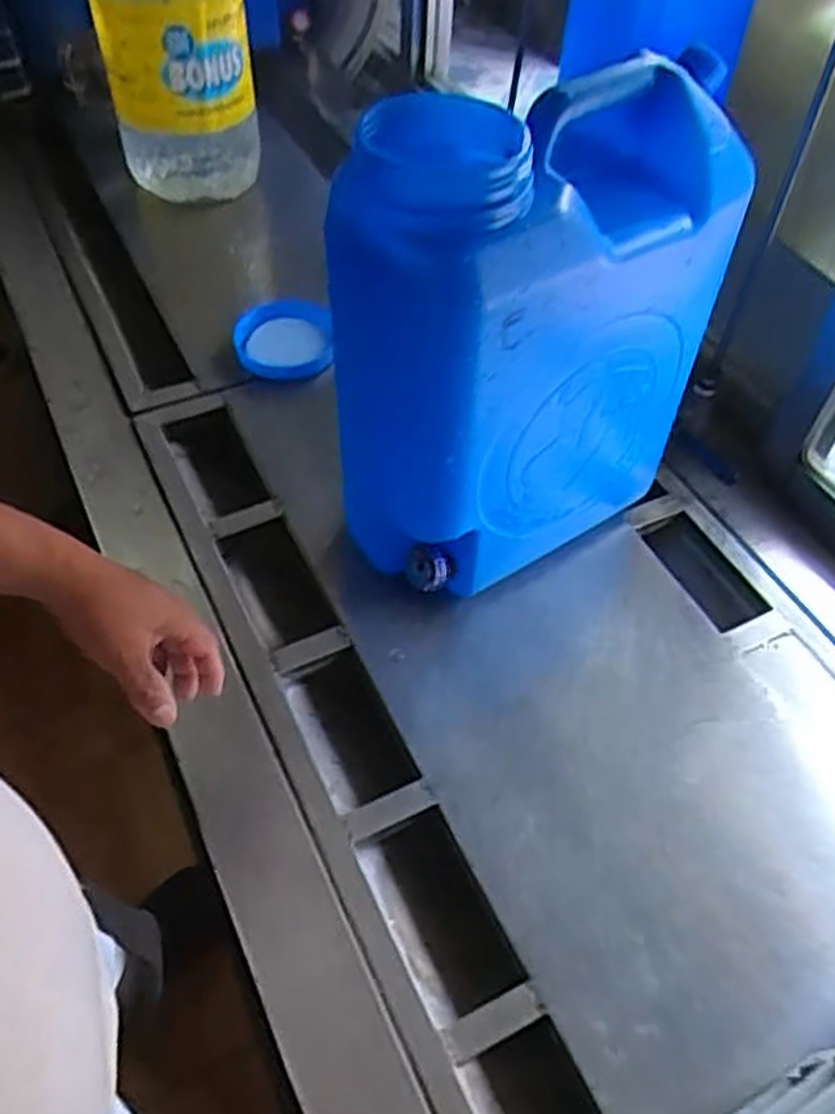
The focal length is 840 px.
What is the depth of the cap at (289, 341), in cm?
106.2
